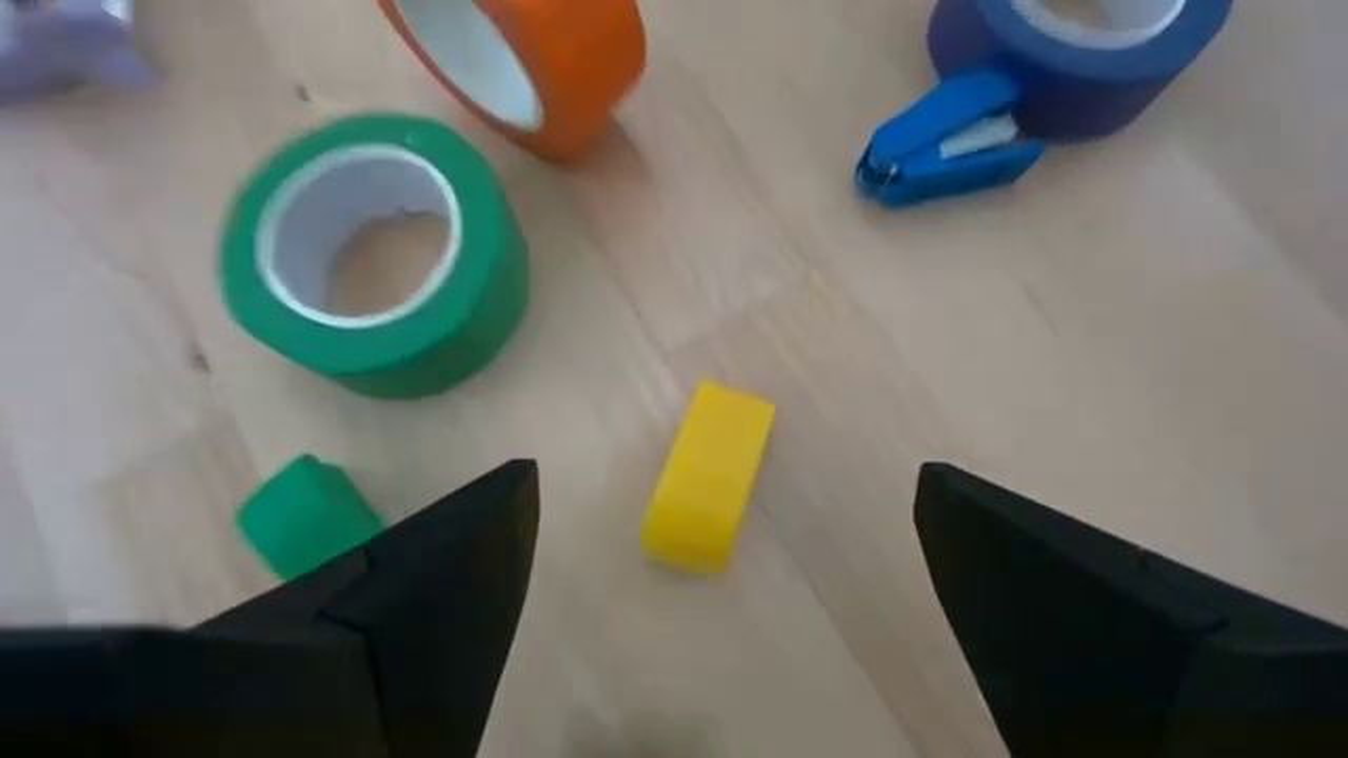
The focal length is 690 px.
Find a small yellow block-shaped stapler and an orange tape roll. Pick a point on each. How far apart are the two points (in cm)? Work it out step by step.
Small yellow block-shaped stapler: pixel (708, 476), depth ≈ 13.4 cm
Orange tape roll: pixel (527, 60), depth ≈ 13.4 cm
Difference across the image ≈ 9.0 cm
Depth difference = 13.4 - 13.4 = 0.0 cm
Distance = sqrt(difference across the image^2 + depth difference^2) = sqrt(9.0^2 + 0.0^2) = 9.0 cm
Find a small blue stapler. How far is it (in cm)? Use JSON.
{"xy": [936, 144], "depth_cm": 15.8}
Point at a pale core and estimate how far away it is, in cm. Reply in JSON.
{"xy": [375, 253], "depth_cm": 16.8}
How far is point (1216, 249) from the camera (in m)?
0.17
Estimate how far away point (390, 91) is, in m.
0.18
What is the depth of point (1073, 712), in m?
0.07
